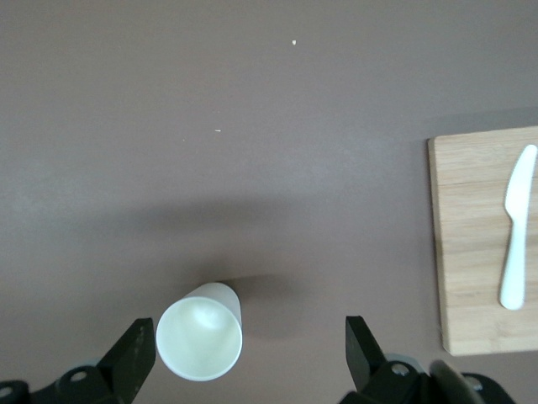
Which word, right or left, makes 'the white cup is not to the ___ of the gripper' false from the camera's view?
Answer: left
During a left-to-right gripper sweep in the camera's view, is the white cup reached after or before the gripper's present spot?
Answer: before
